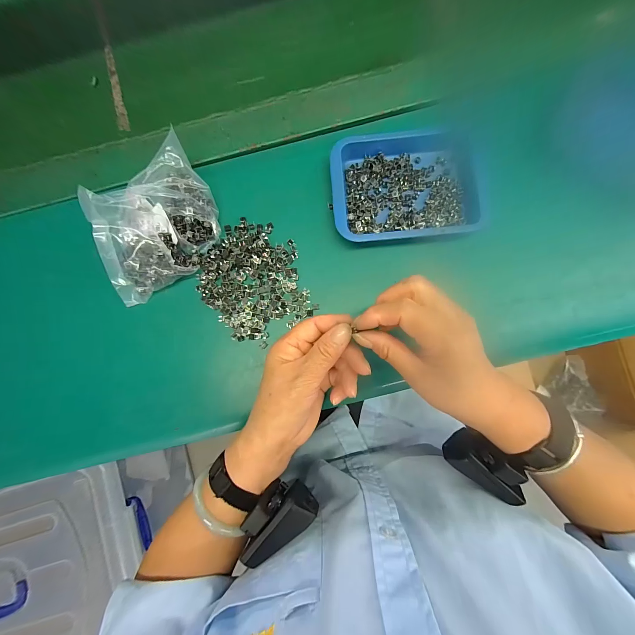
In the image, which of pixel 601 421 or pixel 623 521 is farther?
pixel 601 421

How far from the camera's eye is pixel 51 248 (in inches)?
20.93

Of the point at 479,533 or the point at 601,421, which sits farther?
the point at 601,421

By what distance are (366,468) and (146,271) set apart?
0.316 meters

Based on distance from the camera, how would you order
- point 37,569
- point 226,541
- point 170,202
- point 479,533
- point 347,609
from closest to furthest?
point 347,609 → point 479,533 → point 226,541 → point 170,202 → point 37,569

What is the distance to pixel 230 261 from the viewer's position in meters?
0.312

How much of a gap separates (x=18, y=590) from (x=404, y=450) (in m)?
0.934

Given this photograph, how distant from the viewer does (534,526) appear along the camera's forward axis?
219mm

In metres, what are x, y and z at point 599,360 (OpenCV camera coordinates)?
(0.850, 0.130, 0.857)

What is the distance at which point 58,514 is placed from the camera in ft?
2.107

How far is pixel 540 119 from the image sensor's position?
298 mm

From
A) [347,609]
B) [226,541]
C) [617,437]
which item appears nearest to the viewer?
[347,609]

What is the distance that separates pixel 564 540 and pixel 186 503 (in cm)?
30.3

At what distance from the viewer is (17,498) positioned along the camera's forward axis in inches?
27.84

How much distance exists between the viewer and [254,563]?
0.232 meters

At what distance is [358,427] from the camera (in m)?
0.398

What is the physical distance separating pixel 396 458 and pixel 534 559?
5.39 inches

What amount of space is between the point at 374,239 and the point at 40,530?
94.7 cm

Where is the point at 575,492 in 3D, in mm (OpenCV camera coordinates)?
(216, 147, 239)

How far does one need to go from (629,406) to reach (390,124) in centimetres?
104.1

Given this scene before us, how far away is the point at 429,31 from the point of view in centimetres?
35.4

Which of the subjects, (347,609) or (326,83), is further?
(326,83)

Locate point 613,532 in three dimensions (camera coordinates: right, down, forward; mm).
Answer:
(234, 170, 225)
